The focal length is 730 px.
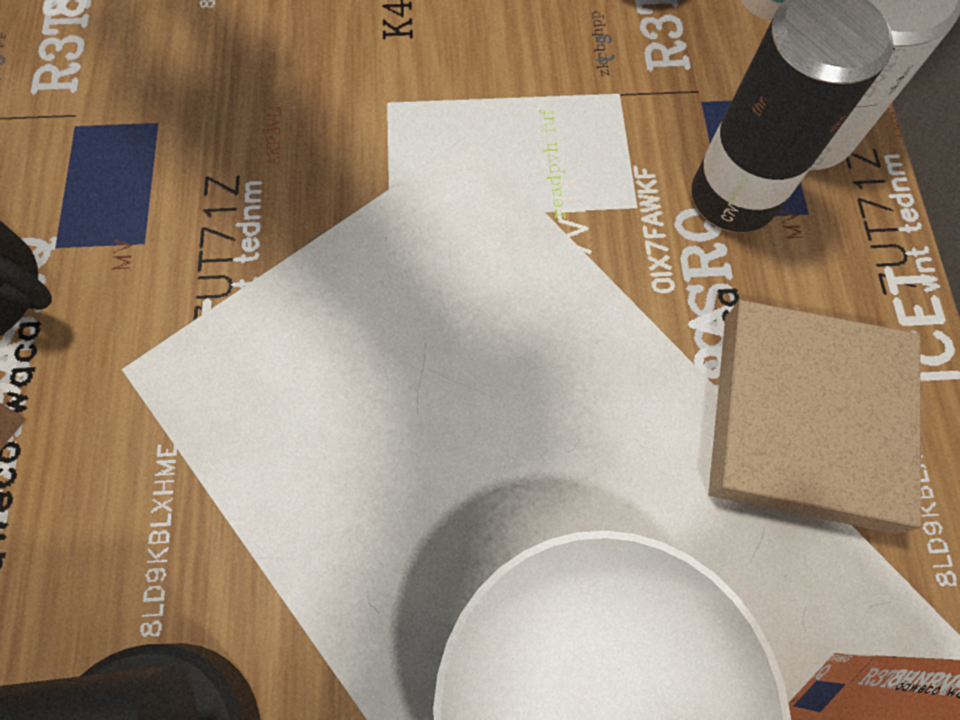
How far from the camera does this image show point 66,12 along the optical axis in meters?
0.487

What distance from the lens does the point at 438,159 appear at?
44.9cm

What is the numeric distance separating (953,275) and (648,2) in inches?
21.43

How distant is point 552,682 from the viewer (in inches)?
13.54

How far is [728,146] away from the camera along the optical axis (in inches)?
15.06

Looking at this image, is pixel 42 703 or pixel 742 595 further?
pixel 742 595

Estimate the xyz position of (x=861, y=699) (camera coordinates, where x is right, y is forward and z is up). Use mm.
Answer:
(153, 294, -136)

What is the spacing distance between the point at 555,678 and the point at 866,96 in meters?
0.336

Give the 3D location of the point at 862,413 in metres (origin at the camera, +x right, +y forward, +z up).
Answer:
(0.193, 0.370, -0.027)

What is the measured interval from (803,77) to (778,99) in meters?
0.018

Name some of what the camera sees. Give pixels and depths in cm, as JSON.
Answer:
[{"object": "can", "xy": [789, 108], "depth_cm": 33.5}]

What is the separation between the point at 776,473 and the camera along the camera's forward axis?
0.359m

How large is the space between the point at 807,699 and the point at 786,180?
0.253 meters

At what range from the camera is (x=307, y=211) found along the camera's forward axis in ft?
1.434

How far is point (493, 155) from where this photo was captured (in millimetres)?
453

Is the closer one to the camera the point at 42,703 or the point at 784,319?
the point at 42,703

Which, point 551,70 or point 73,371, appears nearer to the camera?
point 73,371

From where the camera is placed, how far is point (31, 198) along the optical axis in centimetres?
43.7
